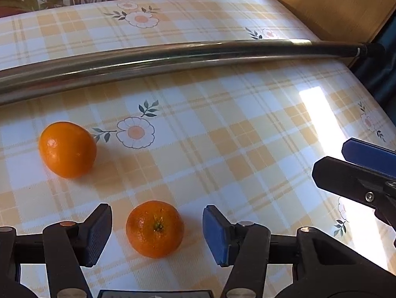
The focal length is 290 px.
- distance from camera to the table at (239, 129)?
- 255 mm
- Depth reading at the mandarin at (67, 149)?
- 175 mm
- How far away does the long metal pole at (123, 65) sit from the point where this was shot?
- 235 mm
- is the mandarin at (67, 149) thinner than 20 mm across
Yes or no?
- no
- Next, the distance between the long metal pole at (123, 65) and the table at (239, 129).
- 117 mm
